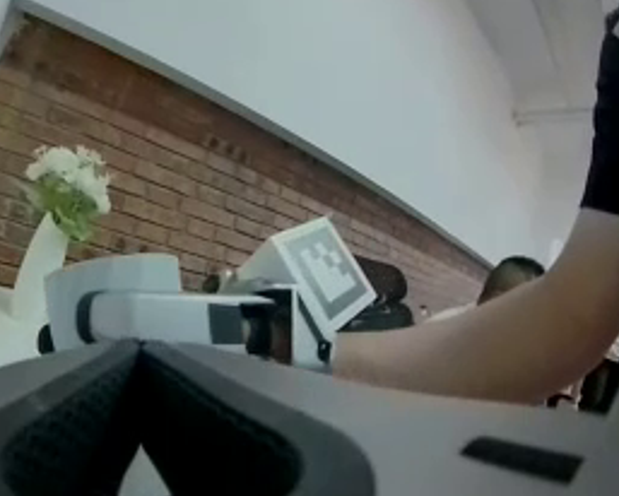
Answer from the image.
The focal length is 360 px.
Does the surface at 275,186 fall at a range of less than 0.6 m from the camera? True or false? False.
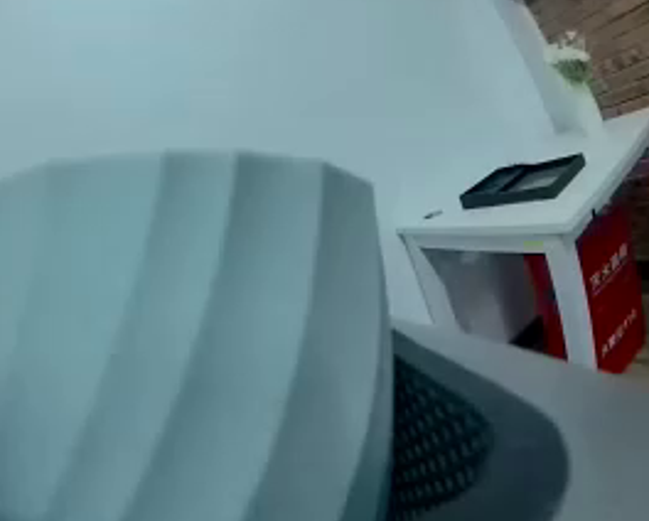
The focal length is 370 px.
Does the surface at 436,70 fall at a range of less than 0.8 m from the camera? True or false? False.
